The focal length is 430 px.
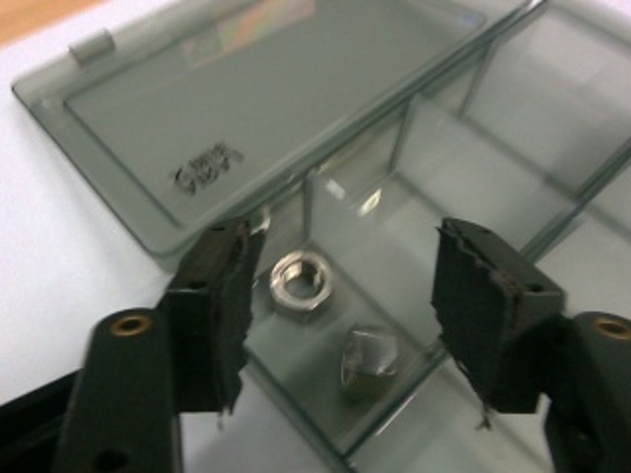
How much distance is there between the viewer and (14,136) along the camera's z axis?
18.4 cm

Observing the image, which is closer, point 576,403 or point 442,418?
point 576,403

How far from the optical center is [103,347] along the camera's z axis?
62mm

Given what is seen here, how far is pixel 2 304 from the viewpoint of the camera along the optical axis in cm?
14.8

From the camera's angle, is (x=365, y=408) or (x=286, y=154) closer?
(x=365, y=408)

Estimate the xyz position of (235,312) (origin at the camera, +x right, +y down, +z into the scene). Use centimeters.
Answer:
(-1.6, 1.5, 8.3)

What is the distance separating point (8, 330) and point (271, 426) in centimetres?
9.6

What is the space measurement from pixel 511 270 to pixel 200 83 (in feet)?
0.558

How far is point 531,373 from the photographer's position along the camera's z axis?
7.6cm

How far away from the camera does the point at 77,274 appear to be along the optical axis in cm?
15.4

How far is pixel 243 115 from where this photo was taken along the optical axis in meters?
0.190

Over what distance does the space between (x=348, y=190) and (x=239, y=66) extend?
8.7 centimetres

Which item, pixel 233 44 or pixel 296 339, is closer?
pixel 296 339

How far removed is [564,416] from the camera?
0.067 metres

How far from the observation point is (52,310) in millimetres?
147

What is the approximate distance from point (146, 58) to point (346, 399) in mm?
181

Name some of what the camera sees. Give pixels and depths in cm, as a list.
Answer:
- silver hex nut (300,284): 15.3 cm

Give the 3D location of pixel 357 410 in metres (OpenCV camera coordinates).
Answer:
(0.013, 0.055, 0.135)
